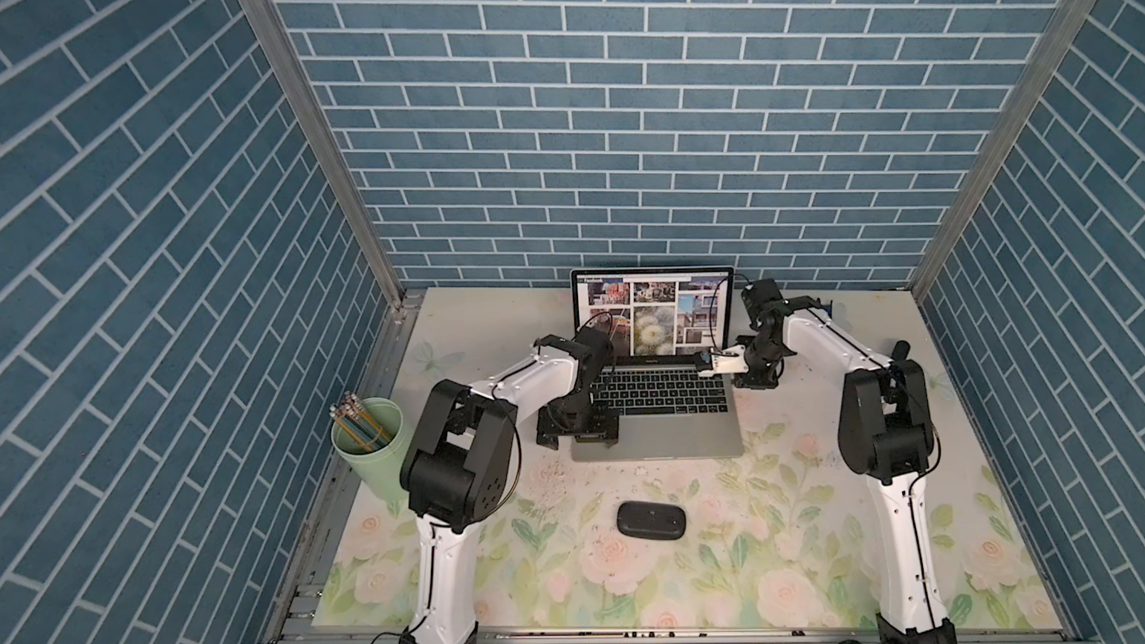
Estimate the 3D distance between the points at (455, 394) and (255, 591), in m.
0.557
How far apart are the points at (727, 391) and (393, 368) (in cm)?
67.6
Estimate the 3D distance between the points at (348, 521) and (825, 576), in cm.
77.1
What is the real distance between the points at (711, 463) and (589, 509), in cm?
22.8
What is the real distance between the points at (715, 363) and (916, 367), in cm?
37.2
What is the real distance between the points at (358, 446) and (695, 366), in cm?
56.8
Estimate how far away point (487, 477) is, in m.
0.542
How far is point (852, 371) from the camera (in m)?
0.662
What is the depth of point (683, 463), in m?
0.965
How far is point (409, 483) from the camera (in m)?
0.558
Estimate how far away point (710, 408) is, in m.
1.030
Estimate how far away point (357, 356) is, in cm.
111.8
